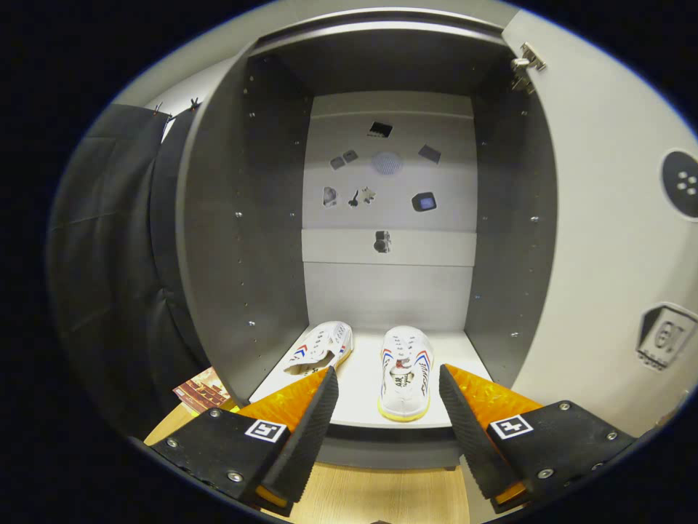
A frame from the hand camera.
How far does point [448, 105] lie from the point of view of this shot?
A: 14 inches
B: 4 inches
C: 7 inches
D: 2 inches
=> A
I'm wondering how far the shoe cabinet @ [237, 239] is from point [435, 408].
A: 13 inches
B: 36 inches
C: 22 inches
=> A
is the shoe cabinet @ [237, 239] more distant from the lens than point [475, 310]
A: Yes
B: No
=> B
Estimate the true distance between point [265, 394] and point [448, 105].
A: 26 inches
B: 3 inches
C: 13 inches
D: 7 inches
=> A
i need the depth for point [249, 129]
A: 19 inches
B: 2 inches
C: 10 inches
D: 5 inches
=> C
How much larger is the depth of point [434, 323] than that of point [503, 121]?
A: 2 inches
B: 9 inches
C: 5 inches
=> B
